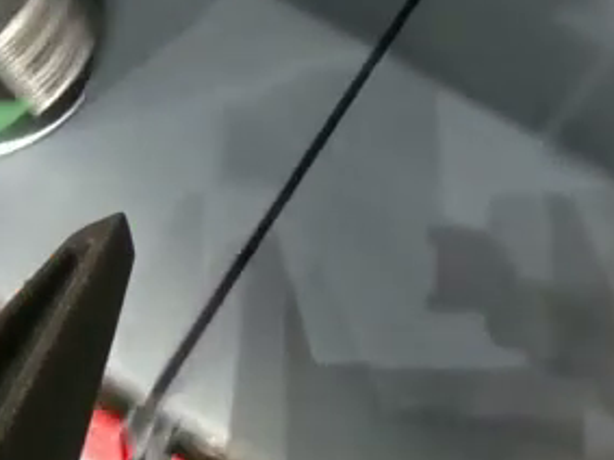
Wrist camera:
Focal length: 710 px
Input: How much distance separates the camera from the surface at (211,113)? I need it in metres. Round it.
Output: 0.22m
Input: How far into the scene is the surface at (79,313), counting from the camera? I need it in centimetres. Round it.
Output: 10cm
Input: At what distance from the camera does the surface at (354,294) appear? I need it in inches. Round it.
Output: 8in
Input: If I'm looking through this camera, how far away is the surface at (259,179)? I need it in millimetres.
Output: 215mm
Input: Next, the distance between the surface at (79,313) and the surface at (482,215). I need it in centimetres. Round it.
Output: 14cm
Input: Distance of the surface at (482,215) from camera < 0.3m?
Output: yes
